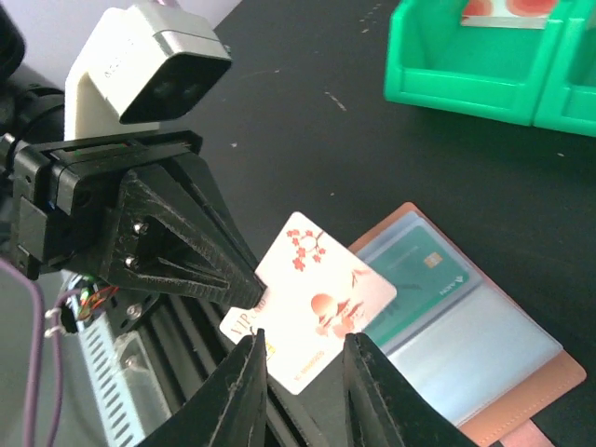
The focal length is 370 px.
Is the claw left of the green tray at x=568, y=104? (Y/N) Y.
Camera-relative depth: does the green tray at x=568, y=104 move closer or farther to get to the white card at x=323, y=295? Closer.
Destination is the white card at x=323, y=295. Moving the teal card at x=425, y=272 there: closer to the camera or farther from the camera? Closer.
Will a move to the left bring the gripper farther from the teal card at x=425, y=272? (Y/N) Y.
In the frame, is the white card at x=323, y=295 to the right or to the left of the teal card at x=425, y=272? Left.
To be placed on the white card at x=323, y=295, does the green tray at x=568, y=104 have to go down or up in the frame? Down.
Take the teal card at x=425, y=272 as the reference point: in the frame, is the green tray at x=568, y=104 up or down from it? Up.
